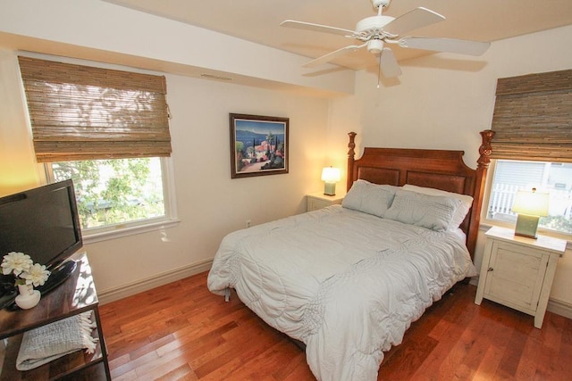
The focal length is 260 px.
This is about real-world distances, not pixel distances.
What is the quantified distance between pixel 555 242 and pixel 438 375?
1.55m

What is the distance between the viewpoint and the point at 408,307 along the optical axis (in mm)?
1716

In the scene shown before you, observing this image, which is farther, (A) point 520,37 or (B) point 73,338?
(A) point 520,37

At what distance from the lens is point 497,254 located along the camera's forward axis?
232cm

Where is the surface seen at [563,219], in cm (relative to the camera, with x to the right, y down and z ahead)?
(245, 26, 231)

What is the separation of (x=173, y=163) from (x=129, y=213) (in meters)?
0.65

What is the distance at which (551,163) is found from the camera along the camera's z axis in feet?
7.59

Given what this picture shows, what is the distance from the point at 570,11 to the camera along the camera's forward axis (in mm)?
1874

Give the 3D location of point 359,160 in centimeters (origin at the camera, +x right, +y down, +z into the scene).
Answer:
(102, -42, 361)

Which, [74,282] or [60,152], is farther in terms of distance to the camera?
[60,152]

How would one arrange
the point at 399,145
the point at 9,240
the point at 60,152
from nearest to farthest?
the point at 9,240 < the point at 60,152 < the point at 399,145

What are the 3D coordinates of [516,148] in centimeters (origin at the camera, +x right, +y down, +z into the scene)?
(210, -38, 239)

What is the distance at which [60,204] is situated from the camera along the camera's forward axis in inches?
69.4

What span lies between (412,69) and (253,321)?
3170 millimetres

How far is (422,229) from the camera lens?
2473 millimetres

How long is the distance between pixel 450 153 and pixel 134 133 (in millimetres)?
3170

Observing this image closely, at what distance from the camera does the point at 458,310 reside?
2.36 meters

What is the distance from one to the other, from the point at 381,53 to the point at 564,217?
2.24 metres

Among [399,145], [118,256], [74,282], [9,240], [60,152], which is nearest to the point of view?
[9,240]

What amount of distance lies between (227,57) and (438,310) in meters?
2.99

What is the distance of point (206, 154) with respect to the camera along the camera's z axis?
113 inches

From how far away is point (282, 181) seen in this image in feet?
11.9

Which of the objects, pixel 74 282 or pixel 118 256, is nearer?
pixel 74 282
